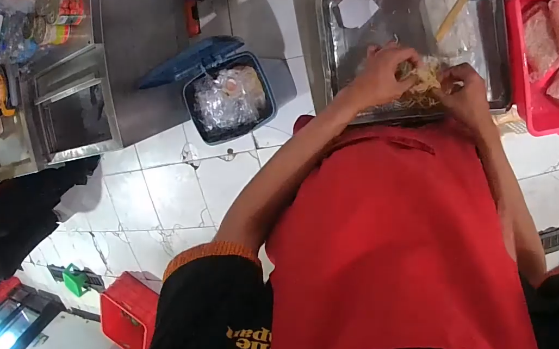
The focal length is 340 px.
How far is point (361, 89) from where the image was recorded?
513 millimetres

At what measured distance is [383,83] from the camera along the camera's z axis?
515 mm

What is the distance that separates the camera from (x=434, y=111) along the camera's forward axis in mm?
627

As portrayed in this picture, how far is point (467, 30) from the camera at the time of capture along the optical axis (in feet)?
1.455

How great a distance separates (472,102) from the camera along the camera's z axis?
1.522 feet

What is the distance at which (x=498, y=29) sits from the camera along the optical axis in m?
0.513

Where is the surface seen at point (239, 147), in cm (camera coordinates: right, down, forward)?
(-20.7, -13.3, 171.7)

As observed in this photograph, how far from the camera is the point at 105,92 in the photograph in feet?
2.952

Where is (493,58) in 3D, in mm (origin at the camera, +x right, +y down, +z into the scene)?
(423, -231, 542)

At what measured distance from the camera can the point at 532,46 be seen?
483mm

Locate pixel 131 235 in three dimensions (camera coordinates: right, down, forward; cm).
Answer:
(-105.3, 44.1, 216.1)

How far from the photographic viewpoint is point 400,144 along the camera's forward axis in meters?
0.444
